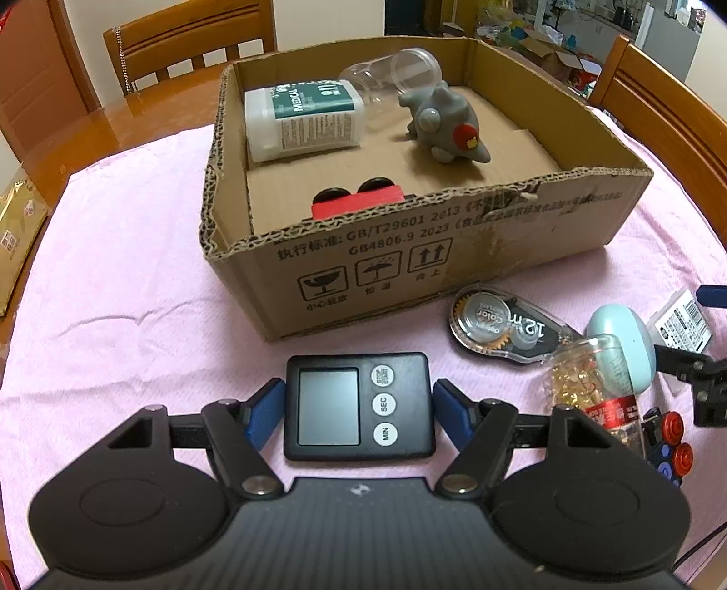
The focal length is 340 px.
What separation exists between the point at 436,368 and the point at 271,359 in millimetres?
85

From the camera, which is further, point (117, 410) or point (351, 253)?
point (117, 410)

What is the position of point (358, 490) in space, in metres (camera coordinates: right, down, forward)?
(0.000, 0.036, 0.059)

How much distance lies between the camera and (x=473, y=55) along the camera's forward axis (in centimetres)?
27.2

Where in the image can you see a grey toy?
(445, 132)

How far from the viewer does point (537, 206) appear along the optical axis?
0.14 meters

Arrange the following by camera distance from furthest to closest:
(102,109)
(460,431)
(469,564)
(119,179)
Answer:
(102,109)
(119,179)
(460,431)
(469,564)

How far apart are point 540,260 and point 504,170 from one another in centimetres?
7.9

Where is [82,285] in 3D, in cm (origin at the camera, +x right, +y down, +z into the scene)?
(-21.4, -1.5, 19.5)

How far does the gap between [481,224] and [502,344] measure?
6.5cm

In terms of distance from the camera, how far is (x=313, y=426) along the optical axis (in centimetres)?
14.0

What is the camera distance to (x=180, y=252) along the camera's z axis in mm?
207

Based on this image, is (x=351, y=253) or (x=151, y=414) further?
(x=351, y=253)

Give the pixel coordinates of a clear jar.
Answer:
[395, 73]

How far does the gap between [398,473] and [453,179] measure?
183 millimetres

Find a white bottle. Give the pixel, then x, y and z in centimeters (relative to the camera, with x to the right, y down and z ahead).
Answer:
[305, 118], at (-3.7, -12.5, 20.0)

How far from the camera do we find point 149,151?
10.95 inches

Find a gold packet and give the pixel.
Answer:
[18,236]

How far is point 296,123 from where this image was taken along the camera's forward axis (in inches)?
7.92

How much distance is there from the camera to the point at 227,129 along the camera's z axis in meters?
0.18

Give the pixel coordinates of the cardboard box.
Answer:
[409, 254]

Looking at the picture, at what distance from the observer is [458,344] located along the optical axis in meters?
0.17

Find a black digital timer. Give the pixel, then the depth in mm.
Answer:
[327, 409], 144 mm
